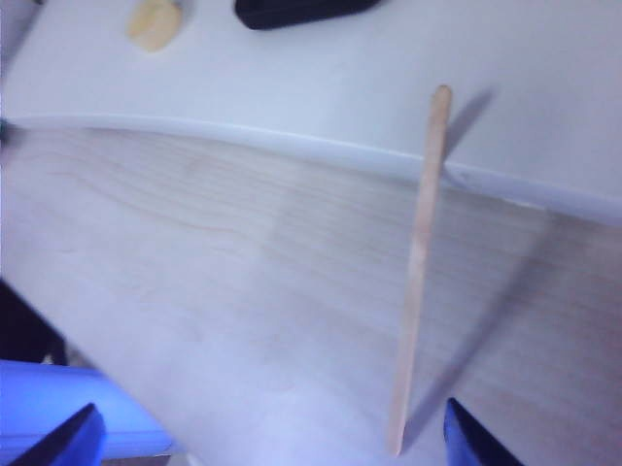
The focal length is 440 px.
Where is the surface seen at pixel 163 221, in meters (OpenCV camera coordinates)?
(-0.106, -0.007, 0.307)

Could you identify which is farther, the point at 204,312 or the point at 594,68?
the point at 204,312

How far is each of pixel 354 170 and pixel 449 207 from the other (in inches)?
2.26

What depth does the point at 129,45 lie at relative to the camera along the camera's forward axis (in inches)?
11.61

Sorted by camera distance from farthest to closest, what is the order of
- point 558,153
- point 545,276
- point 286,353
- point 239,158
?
point 239,158 > point 286,353 > point 545,276 > point 558,153

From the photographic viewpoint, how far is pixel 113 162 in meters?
0.37

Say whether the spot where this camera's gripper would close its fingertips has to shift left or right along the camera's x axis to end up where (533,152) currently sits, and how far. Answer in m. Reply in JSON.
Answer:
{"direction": "right", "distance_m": 0.072}

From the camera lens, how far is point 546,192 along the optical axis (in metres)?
0.12

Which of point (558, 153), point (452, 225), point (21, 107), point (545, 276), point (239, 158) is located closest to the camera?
point (558, 153)

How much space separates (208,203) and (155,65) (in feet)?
0.29

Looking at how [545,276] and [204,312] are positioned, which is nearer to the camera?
[545,276]

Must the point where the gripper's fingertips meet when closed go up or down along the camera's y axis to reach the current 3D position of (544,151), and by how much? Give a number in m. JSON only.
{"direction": "up", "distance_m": 0.060}

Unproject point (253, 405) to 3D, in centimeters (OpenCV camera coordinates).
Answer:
(-3.1, 8.6, 22.0)

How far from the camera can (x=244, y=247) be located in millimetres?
259

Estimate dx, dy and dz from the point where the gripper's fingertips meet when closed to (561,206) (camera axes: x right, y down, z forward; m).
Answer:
(0.079, -0.044, 0.031)

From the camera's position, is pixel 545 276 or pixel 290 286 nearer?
pixel 545 276

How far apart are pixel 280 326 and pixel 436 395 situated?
8.5 centimetres

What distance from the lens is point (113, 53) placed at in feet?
1.00

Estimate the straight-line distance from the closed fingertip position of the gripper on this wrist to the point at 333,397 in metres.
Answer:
0.11

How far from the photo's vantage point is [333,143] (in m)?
0.17

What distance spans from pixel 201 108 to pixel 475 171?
0.15m

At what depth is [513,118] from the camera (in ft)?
0.45

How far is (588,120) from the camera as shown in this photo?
124mm

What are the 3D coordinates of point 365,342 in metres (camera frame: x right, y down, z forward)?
(0.022, 0.050, 0.199)

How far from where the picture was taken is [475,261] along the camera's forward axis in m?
0.18

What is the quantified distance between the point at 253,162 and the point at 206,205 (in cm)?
4.3

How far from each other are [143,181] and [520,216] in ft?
0.87
